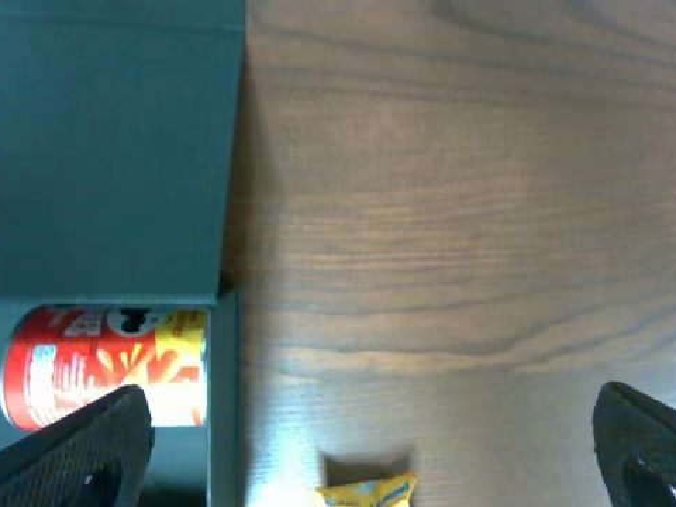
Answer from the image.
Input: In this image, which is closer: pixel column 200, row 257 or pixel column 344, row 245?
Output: pixel column 200, row 257
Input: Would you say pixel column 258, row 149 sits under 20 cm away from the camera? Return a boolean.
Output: false
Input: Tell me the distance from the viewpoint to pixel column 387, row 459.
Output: about 32.5 cm
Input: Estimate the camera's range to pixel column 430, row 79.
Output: about 30.8 cm
